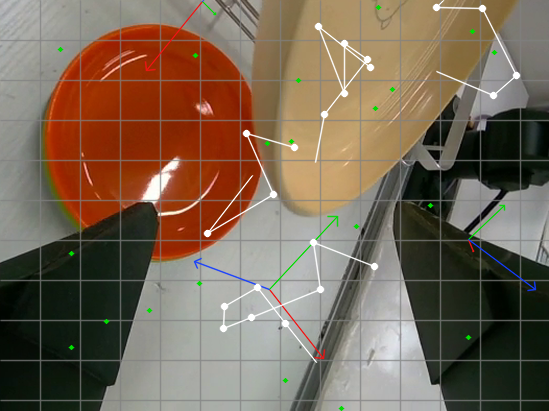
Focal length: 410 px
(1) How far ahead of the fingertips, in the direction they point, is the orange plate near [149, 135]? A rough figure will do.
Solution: 109 millimeters
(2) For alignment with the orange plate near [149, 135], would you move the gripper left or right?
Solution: left
